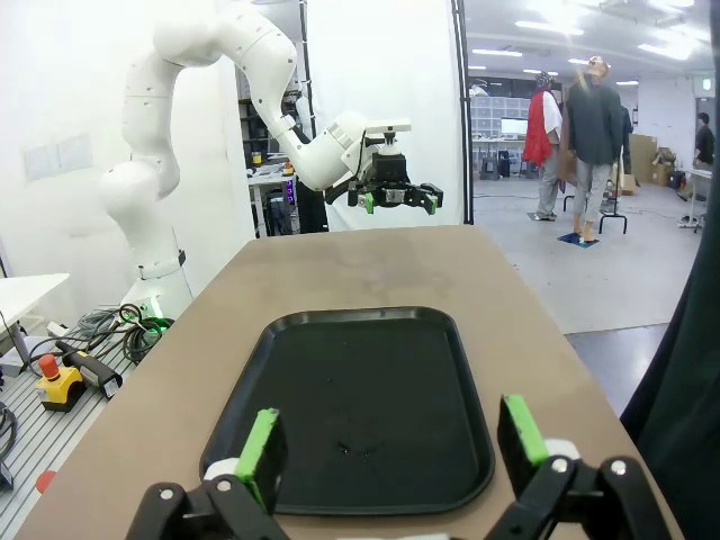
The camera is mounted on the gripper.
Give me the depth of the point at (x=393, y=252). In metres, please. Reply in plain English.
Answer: Relative to the camera, the point at (x=393, y=252) sits at a depth of 0.84 m.
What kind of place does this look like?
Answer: A robotics lab or workshop
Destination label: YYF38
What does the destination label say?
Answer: It says YYF38
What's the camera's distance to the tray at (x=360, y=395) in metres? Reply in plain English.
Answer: The scene depth at the tray at (x=360, y=395) is 0.43 m.
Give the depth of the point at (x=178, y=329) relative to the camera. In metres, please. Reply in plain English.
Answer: Looking through the camera, the point at (x=178, y=329) is about 0.60 m away.
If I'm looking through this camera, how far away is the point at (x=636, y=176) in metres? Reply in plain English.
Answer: Along the camera's viewing axis, the point at (x=636, y=176) is 6.02 m out.
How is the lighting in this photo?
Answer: The scene is brightly lit, with the ceiling lights looking washed out.
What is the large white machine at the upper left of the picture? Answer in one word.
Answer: Robot
